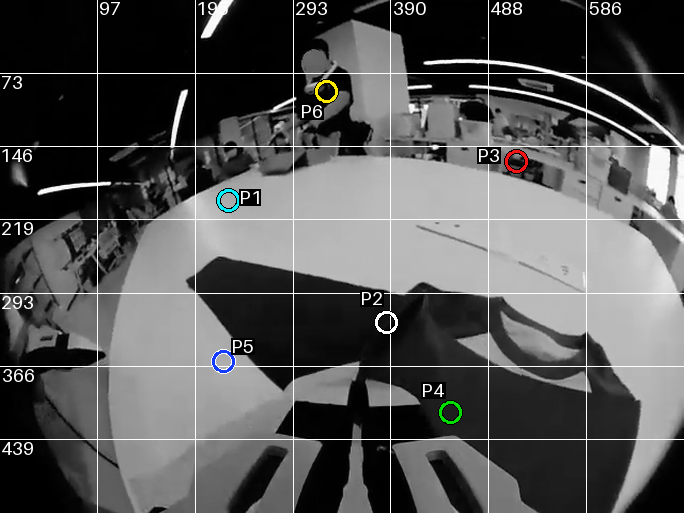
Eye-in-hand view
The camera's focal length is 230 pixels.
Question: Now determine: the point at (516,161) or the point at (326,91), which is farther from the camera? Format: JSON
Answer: {"value": "point at (516,161)"}

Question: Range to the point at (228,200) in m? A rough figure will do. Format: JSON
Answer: {"value_m": 0.77}

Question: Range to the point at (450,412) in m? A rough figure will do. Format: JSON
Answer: {"value_m": 0.13}

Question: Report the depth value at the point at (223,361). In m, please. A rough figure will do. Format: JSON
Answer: {"value_m": 0.19}

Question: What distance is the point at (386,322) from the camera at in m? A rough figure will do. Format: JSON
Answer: {"value_m": 0.21}

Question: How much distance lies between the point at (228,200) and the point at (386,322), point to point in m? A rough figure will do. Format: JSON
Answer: {"value_m": 0.84}

